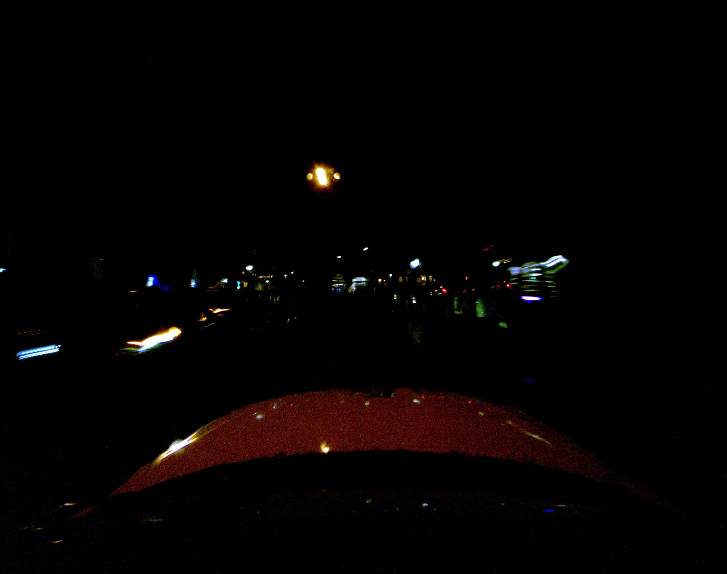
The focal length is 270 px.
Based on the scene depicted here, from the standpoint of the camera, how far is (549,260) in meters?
7.71

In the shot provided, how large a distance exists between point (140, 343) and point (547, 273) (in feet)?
30.3

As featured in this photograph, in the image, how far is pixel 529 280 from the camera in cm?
866

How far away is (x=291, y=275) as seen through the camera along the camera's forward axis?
33.1 meters

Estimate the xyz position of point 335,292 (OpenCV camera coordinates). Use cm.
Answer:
(-383, 79, 3200)

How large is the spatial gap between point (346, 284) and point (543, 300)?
2560cm

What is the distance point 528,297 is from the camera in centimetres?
838

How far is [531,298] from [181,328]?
883 centimetres

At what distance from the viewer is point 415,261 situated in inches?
905

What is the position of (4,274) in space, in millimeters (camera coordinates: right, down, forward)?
(-10949, -325, 8181)

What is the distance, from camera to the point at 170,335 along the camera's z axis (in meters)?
4.01

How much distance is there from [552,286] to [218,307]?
332 inches

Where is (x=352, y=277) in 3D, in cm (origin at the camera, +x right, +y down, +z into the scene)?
(-196, -105, 3406)

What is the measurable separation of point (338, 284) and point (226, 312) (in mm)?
26827

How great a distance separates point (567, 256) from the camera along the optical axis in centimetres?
680

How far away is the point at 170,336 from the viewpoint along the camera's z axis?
13.3ft

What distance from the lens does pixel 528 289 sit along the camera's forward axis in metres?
8.79
